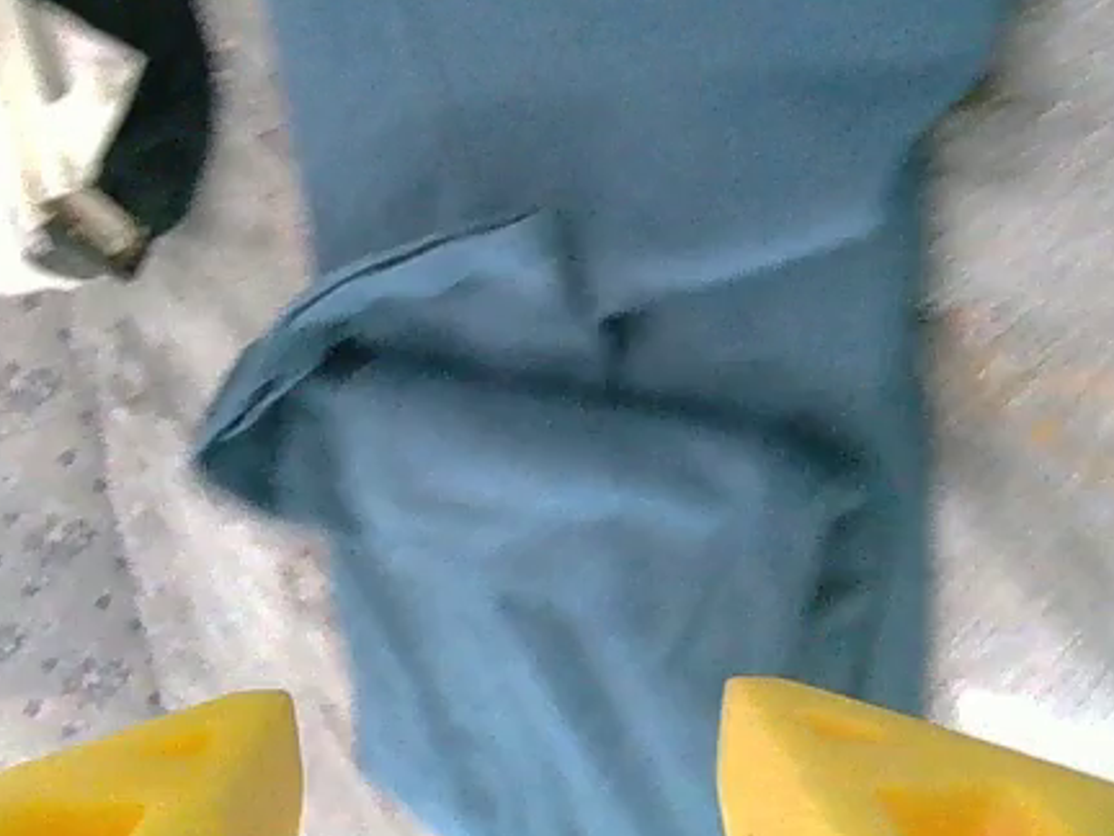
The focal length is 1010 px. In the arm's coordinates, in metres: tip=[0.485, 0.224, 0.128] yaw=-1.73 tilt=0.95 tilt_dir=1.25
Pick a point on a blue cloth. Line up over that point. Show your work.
Blue cloth: at (635, 1)
Spot straight below the gripper: (1071, 449)
Error right in the picture ≈ -0.088 m
Error up in the picture ≈ 0.067 m
Picture right, in the arm's axes = (cos(yaw), sin(yaw)) = (cos(-1.73), sin(-1.73)) = (-0.159, -0.987)
Picture up, in the arm's axes = (-sin(yaw), cos(yaw)) = (0.987, -0.159)
Move = error right · picture right + error up · picture up = -0.088 · (-0.159, -0.987) + 0.067 · (0.987, -0.159) = (0.080, 0.076) m
New position = tip + move = (0.485, 0.224) + (0.080, 0.076) = (0.565, 0.300) m
Length of the move = √(0.080² + 0.076²) = 0.110 m
Lined up before the move (within 0.02 m)? 0.110 ≥ 0.02, so no
